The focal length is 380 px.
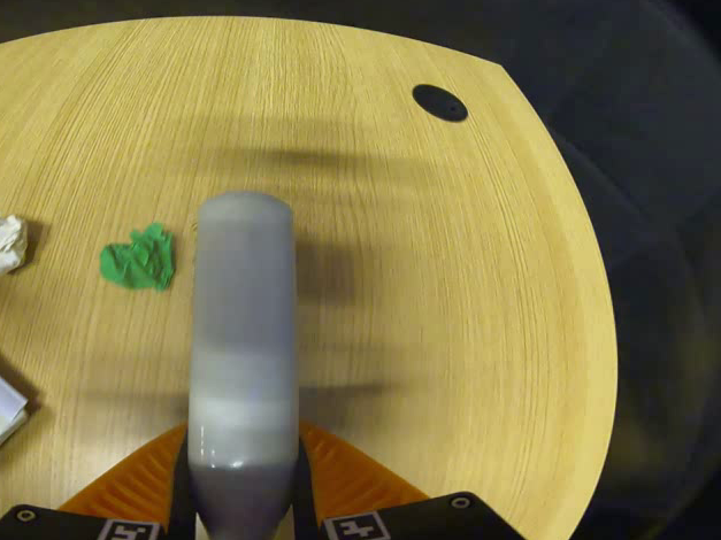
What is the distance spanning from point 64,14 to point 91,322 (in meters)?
0.375

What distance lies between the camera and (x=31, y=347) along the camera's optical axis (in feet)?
0.419

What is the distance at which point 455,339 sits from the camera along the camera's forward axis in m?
0.205

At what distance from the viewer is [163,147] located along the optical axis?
196 mm

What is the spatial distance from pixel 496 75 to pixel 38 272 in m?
0.485

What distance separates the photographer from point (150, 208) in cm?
17.8

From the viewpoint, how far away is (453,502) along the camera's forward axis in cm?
7.9

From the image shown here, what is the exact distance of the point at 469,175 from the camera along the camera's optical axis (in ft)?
0.855

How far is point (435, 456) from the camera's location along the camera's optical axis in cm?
17.7

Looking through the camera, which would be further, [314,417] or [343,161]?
[343,161]

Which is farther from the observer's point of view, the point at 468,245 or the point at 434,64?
the point at 434,64

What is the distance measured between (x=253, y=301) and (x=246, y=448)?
0.172ft

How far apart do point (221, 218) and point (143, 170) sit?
0.390ft

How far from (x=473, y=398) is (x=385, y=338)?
6.9 centimetres

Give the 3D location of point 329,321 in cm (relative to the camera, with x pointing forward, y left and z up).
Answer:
(18.6, 1.5, -2.9)

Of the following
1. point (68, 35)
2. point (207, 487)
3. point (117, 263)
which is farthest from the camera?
point (68, 35)

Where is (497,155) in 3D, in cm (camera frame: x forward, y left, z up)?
(28.4, -12.3, 10.3)

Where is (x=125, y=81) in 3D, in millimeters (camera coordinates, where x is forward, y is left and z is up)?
(210, 168, 175)

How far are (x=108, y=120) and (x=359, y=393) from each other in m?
0.256

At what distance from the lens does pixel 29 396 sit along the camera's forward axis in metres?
0.118

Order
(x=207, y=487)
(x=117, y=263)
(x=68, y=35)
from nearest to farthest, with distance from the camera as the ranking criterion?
1. (x=207, y=487)
2. (x=117, y=263)
3. (x=68, y=35)

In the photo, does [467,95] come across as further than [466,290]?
Yes

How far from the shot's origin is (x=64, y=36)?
215mm
